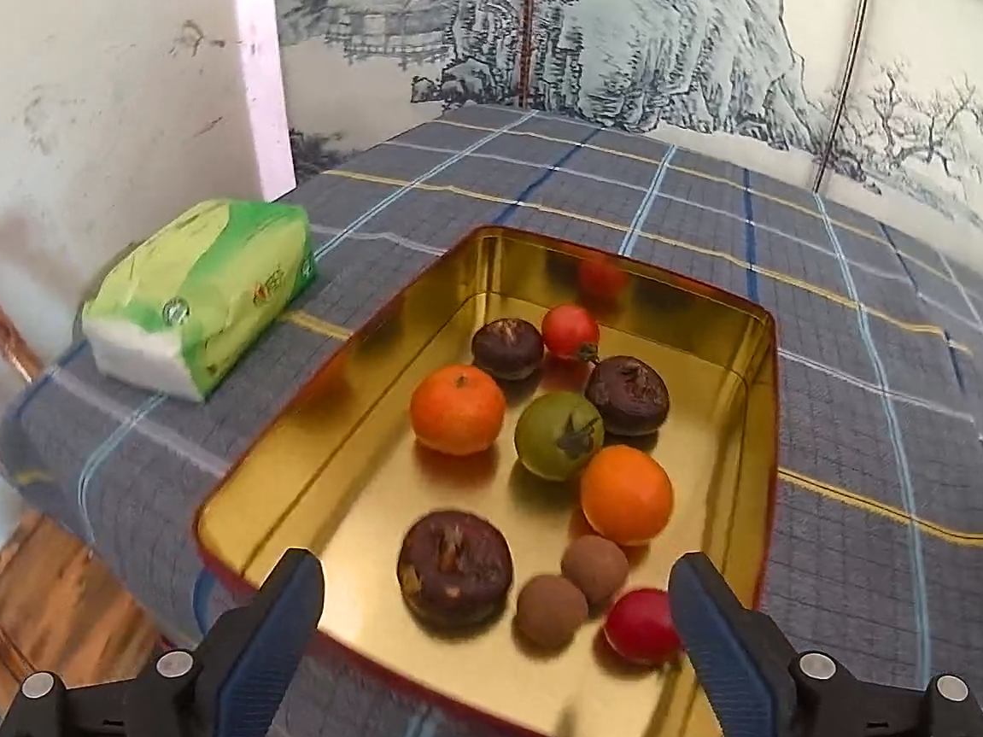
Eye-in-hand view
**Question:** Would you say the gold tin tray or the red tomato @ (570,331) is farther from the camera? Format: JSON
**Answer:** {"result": "red tomato"}

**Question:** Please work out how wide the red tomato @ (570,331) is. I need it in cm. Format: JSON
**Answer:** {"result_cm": 3.1}

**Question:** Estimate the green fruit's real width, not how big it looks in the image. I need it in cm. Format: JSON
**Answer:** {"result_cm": 3.7}

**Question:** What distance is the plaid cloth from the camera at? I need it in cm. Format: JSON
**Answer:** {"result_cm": 20.6}

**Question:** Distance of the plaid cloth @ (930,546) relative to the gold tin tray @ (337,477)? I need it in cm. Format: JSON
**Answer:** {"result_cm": 31.0}

